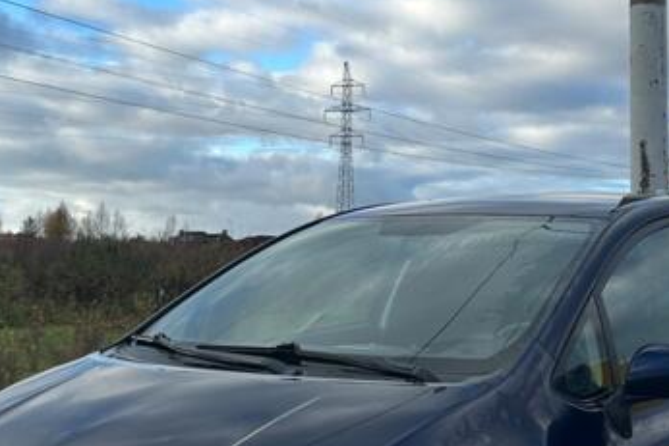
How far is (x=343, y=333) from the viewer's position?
12.8 ft

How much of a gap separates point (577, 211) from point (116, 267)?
31579mm

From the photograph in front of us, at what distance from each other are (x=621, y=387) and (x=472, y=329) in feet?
1.50

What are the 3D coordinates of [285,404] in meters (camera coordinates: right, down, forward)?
(-0.13, 0.47, 3.25)

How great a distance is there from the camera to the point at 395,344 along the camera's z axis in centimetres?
369

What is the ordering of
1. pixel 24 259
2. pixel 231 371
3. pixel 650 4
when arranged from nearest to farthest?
pixel 231 371
pixel 650 4
pixel 24 259

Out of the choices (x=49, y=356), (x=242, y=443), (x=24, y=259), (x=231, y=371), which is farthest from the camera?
(x=24, y=259)

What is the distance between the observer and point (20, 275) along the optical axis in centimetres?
3435

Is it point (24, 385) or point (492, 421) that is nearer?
point (492, 421)

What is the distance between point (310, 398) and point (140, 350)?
44.2 inches

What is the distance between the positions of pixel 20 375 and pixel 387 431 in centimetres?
1247

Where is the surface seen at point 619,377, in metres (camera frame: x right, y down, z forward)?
(0.84, 0.45, 3.61)

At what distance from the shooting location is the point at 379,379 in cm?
341

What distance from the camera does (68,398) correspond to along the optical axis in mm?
3579

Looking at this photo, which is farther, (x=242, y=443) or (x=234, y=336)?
(x=234, y=336)

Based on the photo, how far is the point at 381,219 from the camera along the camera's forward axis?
4654 millimetres

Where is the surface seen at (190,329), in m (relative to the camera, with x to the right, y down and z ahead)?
(-0.50, 0.37, 4.35)

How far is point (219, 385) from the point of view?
11.5 feet

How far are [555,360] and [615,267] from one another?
59 centimetres

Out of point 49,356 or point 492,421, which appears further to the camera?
point 49,356

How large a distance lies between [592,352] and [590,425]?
0.29 metres

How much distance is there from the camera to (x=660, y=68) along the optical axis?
11862 millimetres

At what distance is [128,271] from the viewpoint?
1372 inches
